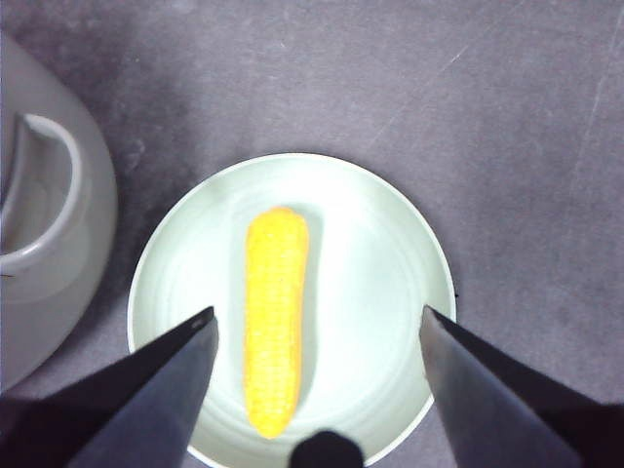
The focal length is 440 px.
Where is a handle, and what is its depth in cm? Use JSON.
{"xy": [39, 195], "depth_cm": 20.0}
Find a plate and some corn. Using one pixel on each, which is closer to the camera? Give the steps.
Plate: pixel (390, 253), depth ~ 29.6 cm
Corn: pixel (274, 317), depth ~ 25.5 cm
Compare the depths: 25.5 < 29.6
Closer to the camera: corn
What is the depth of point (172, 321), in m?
0.289
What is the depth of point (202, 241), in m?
0.301
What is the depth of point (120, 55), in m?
0.351
